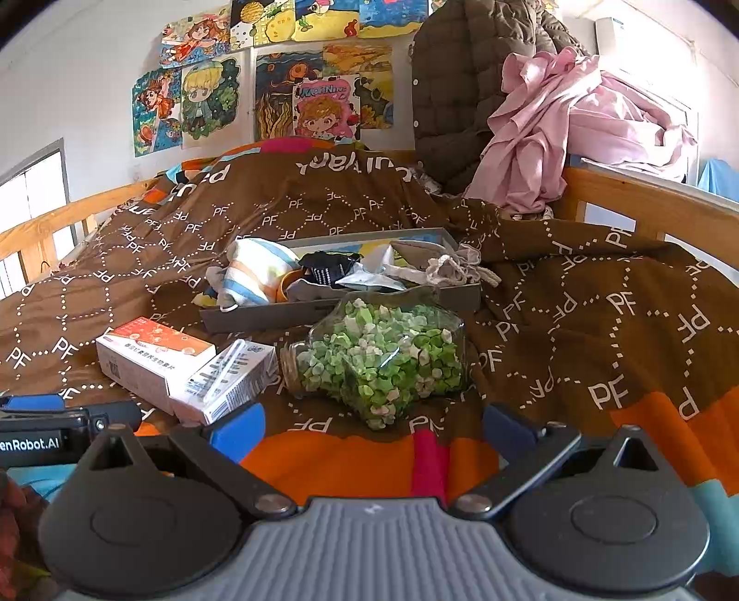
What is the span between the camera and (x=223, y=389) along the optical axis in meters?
0.277

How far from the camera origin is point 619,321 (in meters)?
0.231

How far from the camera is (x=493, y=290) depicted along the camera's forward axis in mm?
409

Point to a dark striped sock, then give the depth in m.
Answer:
[328,271], 0.391 m

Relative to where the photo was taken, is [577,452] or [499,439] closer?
[577,452]

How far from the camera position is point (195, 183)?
31.31 inches

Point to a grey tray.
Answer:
(258, 320)

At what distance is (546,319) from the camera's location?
32.3cm

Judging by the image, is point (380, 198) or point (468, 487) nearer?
point (468, 487)

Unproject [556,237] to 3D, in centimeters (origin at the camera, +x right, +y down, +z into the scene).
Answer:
(20.7, -9.4, 34.2)

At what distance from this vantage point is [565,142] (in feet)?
1.520

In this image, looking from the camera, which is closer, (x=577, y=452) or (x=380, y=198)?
(x=577, y=452)

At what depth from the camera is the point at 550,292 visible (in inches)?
13.41

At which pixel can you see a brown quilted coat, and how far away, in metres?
(461, 83), 0.727 metres

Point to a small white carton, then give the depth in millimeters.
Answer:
(227, 385), 284 millimeters

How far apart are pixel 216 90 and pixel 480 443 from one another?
142.9 centimetres

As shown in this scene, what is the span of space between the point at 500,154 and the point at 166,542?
2.170 feet

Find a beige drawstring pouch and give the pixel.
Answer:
(429, 259)

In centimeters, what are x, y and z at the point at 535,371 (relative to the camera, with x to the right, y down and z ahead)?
(14.6, 4.6, 28.4)

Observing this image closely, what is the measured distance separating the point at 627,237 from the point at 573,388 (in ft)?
0.620

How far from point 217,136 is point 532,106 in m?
1.130

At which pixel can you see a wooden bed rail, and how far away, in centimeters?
(646, 204), 33.2 centimeters

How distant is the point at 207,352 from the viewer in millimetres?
320
